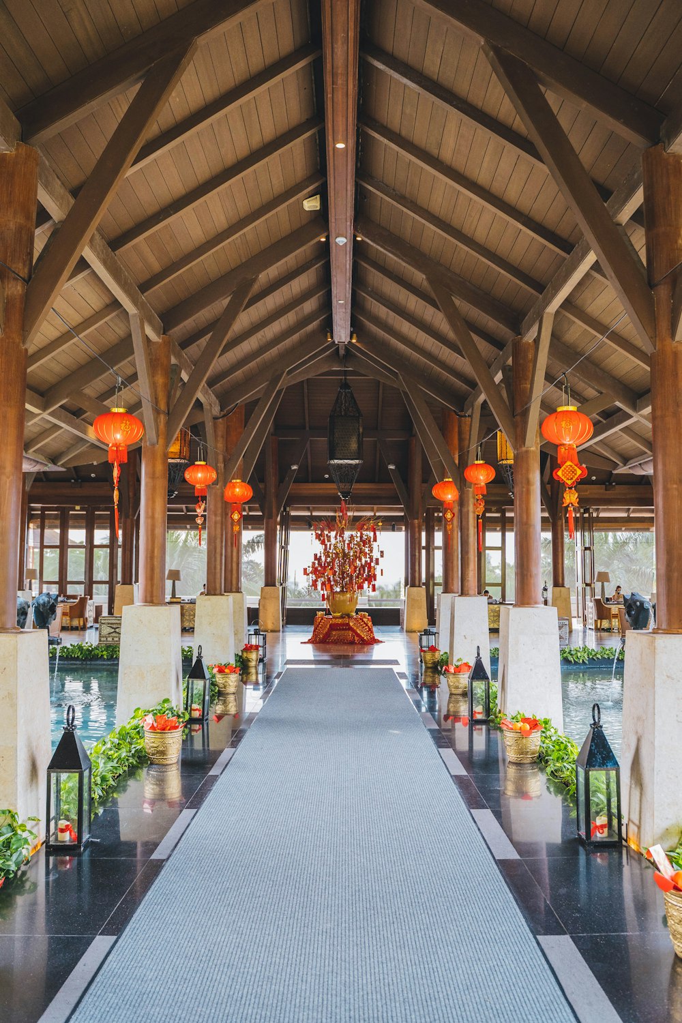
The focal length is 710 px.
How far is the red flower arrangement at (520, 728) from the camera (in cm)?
550.4
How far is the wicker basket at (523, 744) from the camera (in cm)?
553.1
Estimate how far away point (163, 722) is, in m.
5.512
